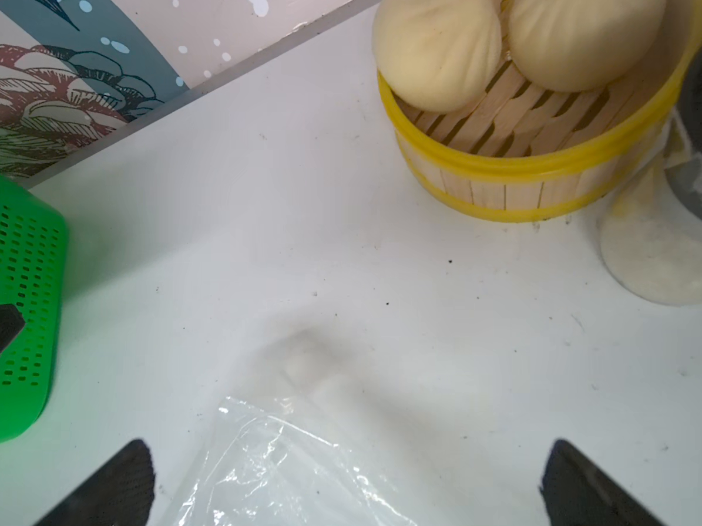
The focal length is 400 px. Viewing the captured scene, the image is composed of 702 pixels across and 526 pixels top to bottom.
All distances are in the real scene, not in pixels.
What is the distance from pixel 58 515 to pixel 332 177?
9.99 inches

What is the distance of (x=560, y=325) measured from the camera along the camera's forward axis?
0.23 m

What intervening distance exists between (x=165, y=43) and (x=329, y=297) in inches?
11.94

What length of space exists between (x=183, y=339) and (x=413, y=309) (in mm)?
182

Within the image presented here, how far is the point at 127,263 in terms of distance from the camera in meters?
0.35

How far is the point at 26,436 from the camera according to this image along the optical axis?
346mm

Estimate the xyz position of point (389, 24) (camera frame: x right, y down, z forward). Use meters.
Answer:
(0.020, -0.120, 0.205)

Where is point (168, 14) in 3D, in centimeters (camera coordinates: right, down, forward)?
(-17.4, -22.1, 36.0)

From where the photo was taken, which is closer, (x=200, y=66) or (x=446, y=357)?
(x=446, y=357)

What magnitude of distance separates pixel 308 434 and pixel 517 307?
5.87 inches

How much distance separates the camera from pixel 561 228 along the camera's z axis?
0.24 meters

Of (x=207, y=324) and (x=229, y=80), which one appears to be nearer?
(x=207, y=324)

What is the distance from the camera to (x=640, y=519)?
2.87 inches

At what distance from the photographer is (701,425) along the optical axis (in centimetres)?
19.6

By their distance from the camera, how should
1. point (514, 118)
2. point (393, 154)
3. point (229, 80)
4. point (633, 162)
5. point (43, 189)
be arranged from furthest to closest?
point (43, 189) → point (229, 80) → point (393, 154) → point (514, 118) → point (633, 162)

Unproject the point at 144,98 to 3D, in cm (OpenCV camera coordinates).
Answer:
(-22.9, -17.1, 42.3)

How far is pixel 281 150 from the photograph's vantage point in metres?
0.33

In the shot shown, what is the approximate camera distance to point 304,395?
0.27 meters

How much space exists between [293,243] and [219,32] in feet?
0.77

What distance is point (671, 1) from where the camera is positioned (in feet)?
0.62

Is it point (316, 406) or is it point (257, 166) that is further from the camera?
point (257, 166)

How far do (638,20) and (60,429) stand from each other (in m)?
0.48

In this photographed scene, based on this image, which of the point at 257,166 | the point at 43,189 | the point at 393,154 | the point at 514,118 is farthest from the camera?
the point at 43,189
